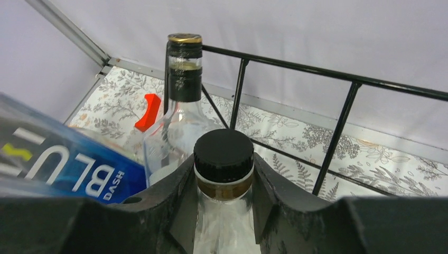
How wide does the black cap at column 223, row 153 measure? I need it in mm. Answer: Best guess: 29 mm.
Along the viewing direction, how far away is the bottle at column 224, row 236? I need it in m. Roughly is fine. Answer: 0.16 m, roughly.
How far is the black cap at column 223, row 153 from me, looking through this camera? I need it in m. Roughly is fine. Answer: Depth: 0.11 m.
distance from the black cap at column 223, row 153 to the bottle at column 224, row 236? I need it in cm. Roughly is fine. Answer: It comes to 8 cm.
